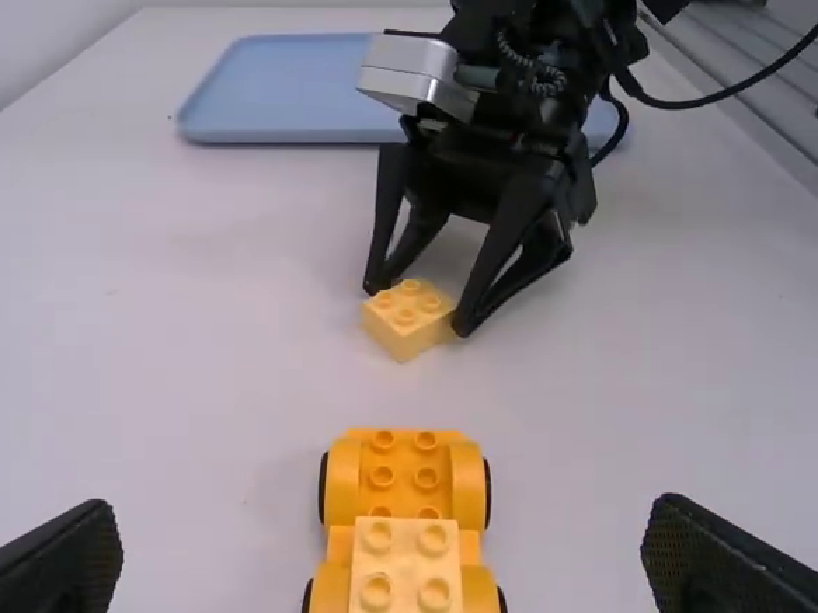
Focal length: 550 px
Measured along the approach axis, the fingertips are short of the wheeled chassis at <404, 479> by 8.4 centimetres.
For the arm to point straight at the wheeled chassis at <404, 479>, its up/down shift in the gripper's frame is 6.3 centimetres down.
